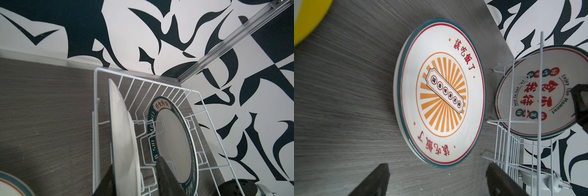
Q: tool tip to the orange sunburst plate located at [441, 94], in tool frame
(in meters)
A: right by 0.009 m, up by 0.010 m and forward by 0.114 m
